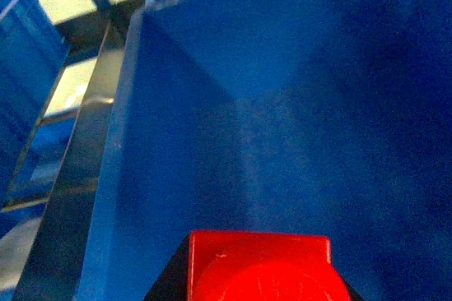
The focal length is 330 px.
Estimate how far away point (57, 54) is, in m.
0.778
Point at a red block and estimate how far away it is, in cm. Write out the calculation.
Location: (266, 297)
Endpoints: (186, 296), (349, 296)
Apparent span = 349 - 186 = 163 px
Real span ≈ 3.3 cm
Distance = focal length · real span / apparent span = 330 · 3.3 / 163 = 6.7 cm
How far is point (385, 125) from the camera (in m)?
0.397
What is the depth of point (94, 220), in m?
0.219
